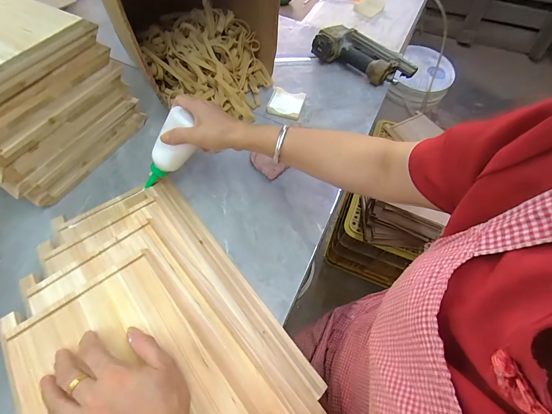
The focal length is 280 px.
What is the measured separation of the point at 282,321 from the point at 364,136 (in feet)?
0.97

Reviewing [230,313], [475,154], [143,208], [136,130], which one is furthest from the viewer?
[136,130]

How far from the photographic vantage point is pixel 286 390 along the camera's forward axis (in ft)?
1.11

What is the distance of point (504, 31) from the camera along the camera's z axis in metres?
1.85

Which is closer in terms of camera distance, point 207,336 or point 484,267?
point 484,267

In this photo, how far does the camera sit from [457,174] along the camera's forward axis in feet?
0.85

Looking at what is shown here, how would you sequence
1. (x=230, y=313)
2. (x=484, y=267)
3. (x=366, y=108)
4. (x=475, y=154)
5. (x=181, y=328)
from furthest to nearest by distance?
(x=366, y=108), (x=230, y=313), (x=181, y=328), (x=475, y=154), (x=484, y=267)

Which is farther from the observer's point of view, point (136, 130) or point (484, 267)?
point (136, 130)

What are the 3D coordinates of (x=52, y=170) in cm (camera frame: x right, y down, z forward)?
(-36.9, -6.0, 45.8)

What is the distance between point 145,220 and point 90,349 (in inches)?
7.19

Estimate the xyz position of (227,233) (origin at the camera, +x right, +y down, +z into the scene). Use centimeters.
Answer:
(-8.4, 4.6, 47.9)

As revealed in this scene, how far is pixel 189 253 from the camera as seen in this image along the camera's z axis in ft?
1.37

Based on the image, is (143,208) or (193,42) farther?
(193,42)

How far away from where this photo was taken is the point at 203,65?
22.25 inches

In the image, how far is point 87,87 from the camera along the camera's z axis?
1.464ft

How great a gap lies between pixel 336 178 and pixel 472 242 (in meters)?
0.22

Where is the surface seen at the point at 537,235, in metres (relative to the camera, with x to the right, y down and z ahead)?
(0.164, 0.018, 0.175)

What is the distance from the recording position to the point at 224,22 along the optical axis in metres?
0.63

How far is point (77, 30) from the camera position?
39.5cm

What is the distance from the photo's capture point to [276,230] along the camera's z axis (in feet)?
1.60

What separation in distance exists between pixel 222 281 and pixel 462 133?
0.34 m

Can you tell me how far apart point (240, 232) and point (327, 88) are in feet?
1.37

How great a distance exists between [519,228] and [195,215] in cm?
43.1
